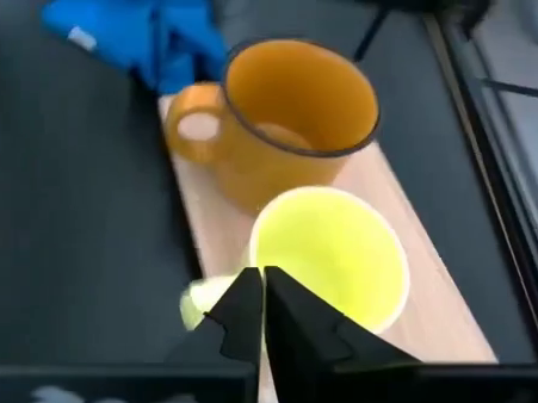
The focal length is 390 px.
the yellow mug at pixel column 322, row 236 vs the blue cloth, which is further away
The blue cloth.
From the camera, how far is the orange mug at pixel column 294, row 106?
30.4 cm.
will need to grip the orange mug at pixel column 294, row 106, how wide is it
12.6 cm.
How far is the orange mug at pixel column 294, row 106 to the yellow mug at pixel column 322, row 236?
11.6 cm.
